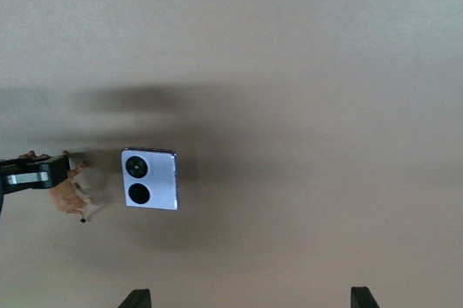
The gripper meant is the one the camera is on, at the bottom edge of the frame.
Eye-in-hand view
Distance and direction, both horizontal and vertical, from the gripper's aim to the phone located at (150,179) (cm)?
15.5 left, then 1.3 up
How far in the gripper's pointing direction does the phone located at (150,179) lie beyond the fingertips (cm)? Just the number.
30.4
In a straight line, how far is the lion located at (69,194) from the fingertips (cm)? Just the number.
40.2
